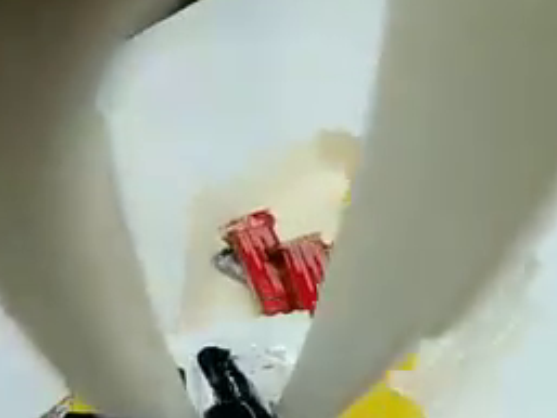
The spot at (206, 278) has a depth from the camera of 0.29 m.
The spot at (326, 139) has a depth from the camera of 0.35 m.
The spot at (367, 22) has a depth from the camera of 0.62 m.
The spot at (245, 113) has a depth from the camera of 0.47 m.
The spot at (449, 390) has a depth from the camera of 0.22 m.
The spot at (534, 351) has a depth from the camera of 0.22 m.
